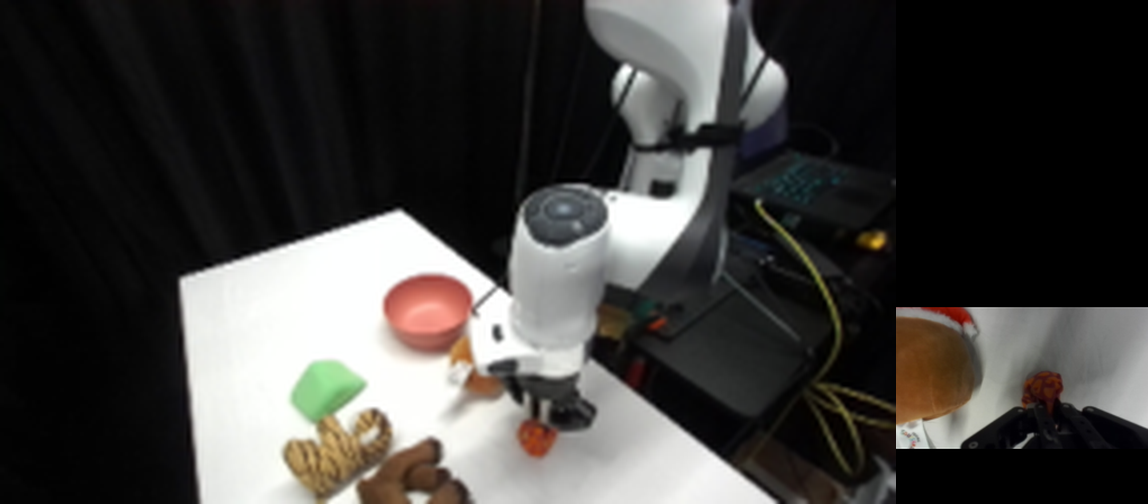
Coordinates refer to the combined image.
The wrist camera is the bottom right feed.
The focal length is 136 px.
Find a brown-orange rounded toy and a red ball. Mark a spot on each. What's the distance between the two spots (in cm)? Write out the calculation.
Brown-orange rounded toy: pixel (930, 370), depth ≈ 10.6 cm
Red ball: pixel (1043, 386), depth ≈ 14.3 cm
Difference across the image ≈ 9.5 cm
Depth difference = 14.3 - 10.6 = 3.7 cm
Total distance = √(difference across the image² + depth difference²) = √(9.5² + 3.7²) = 10.2 cm
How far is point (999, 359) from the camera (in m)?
0.172
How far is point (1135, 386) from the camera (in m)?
0.182
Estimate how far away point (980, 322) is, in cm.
16.2
